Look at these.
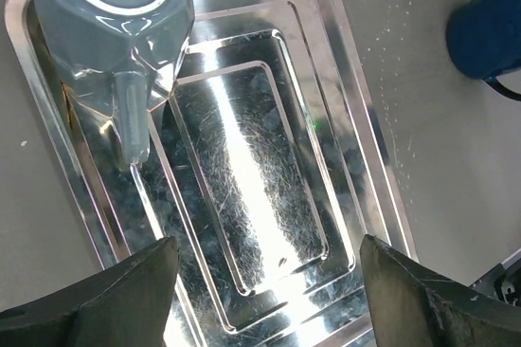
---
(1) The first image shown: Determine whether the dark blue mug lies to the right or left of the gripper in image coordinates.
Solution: right
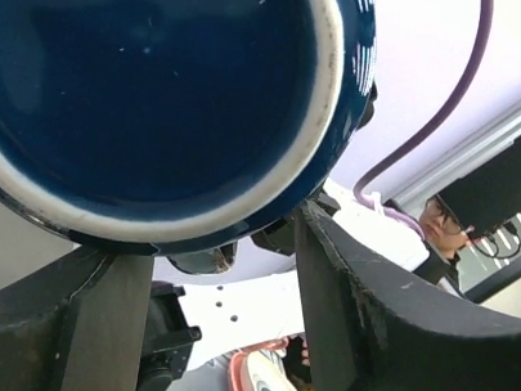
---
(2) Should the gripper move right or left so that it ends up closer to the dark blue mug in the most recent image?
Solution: left
